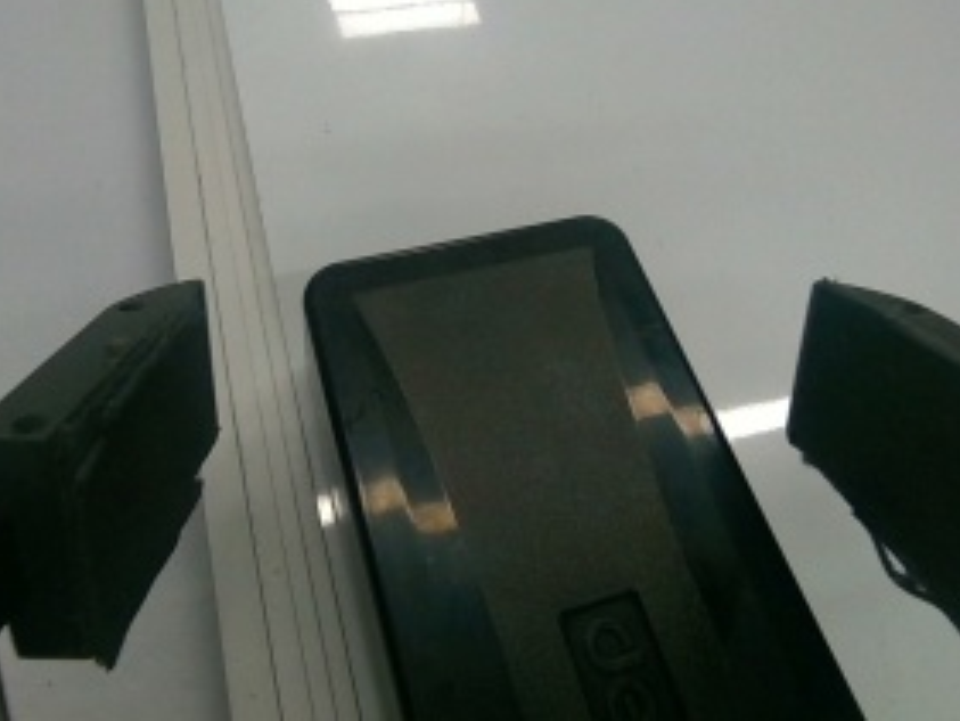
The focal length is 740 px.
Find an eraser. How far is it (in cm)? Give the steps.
Pixel: (541, 466)
Edge pixels: (366, 550), (733, 458)
Apparent size = sqrt((733 - 366)**2 + (550 - 458)**2) = 378 px
Physical size ~ 5.1 cm
Depth = focal length * physical size / apparent size = 740 * 5.1 / 378 = 10.0 cm
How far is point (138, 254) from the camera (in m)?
0.145
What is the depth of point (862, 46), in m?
0.186
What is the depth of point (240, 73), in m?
0.161
